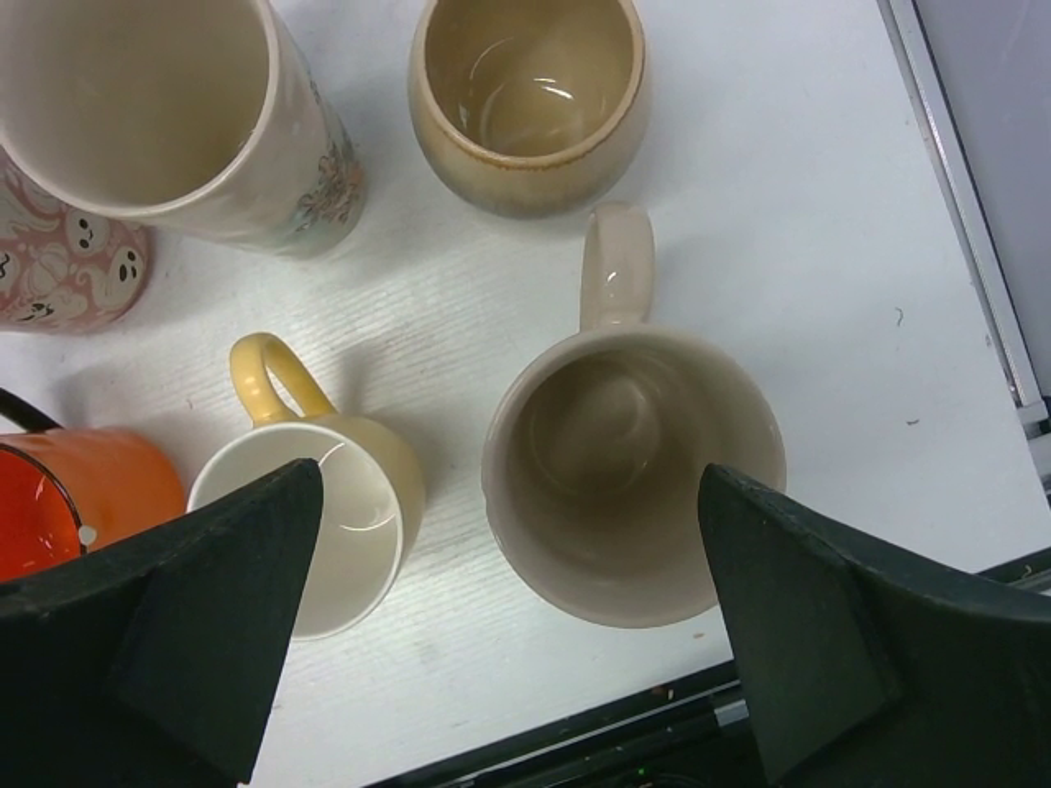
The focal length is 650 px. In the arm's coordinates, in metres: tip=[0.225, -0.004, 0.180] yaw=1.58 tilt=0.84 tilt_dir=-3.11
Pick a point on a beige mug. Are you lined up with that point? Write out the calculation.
Beige mug: pixel (633, 468)
Spot straight below the gripper: (516, 447)
Gap right in the picture ≈ 0.056 m
Gap up in the picture ≈ -0.025 m
Picture right, in the arm's axes = (cos(yaw), sin(yaw)) = (cos(1.58), sin(1.58)) = (-0.009, 1.000)
Picture up, in the arm's axes = (-sin(yaw), cos(yaw)) = (-1.000, -0.009)
Move = gap right × picture right + gap up × picture up = 0.056 × (-0.009, 1.000) + (-0.025) × (-1.000, -0.009) = (0.024, 0.056) m
New position = tip + move = (0.225, -0.004) + (0.024, 0.056) = (0.249, 0.052) m
Distance to move = √(0.024² + 0.056²) = 0.061 m
Lined up (within 0.02 m)? 0.061 ≥ 0.02, so no
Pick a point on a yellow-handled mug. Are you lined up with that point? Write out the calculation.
Yellow-handled mug: pixel (337, 509)
Spot straight below the gripper: (516, 447)
Gap right in the picture ≈ -0.095 m
Gap up in the picture ≈ -0.048 m
Picture right, in the arm's axes = (cos(yaw), sin(yaw)) = (cos(1.58), sin(1.58)) = (-0.009, 1.000)
Picture up, in the arm's axes = (-sin(yaw), cos(yaw)) = (-1.000, -0.009)
Move = gap right × picture right + gap up × picture up = -0.095 × (-0.009, 1.000) + (-0.048) × (-1.000, -0.009) = (0.049, -0.095) m
New position = tip + move = (0.225, -0.004) + (0.049, -0.095) = (0.274, -0.099) m
Distance to move = √(0.049² + (-0.095)²) = 0.107 m
Lined up (within 0.02 m)? 0.107 ≥ 0.02, so no
